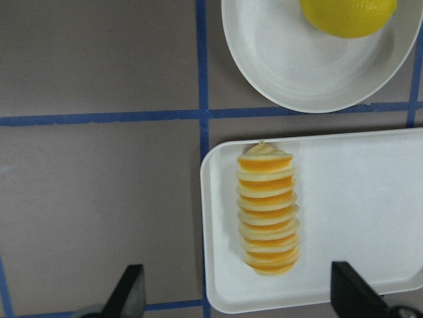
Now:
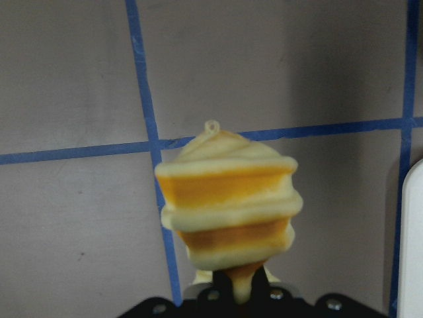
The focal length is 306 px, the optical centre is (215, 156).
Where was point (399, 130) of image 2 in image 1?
[197, 120]
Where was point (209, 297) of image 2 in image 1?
on the gripper
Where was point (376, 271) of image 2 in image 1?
[189, 247]
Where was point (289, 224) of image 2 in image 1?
moved
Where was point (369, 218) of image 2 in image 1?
[177, 198]
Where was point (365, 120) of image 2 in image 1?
[166, 109]
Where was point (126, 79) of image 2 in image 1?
out of view
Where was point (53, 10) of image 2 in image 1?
out of view
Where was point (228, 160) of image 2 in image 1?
moved
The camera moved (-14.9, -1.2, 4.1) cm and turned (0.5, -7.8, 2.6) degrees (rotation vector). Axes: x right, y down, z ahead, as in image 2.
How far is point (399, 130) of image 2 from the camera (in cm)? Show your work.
Same point in image 1: (197, 120)
Lens distortion: small
With the camera's turn undone = (197, 120) rotated by (-0.5, 7.8, -2.6) degrees = (237, 123)
Parallax in x = 237 − 399 = -162 px
Pixels from centre = 237 − 215 = 22 px
Depth = (focal length × move right − pixels from centre × move ahead) / parallax = (306 × (-14.9) − 22 × 4.1) / (-162) = (-4559.4 − 90.2) / (-162) = -4649.6 / (-162) = 28.7 cm
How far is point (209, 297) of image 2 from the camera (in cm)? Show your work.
Same point in image 1: it moves with the camera, so can't triangulate
Depth ≈ 11.3 cm
